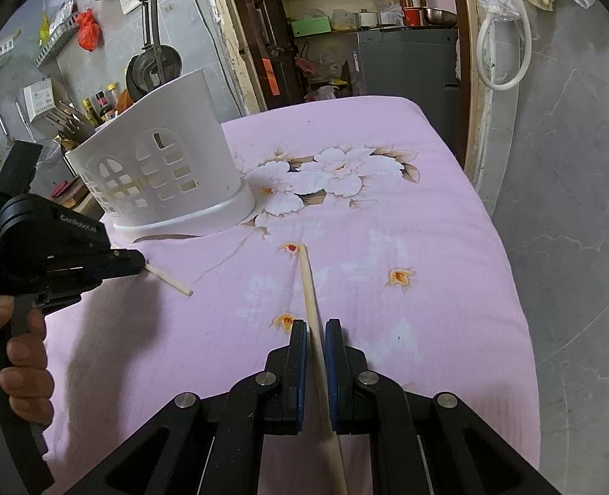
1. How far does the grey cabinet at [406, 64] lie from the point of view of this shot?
80.3 cm
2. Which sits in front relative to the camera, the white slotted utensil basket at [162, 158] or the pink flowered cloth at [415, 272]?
The pink flowered cloth
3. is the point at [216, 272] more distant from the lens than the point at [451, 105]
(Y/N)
N
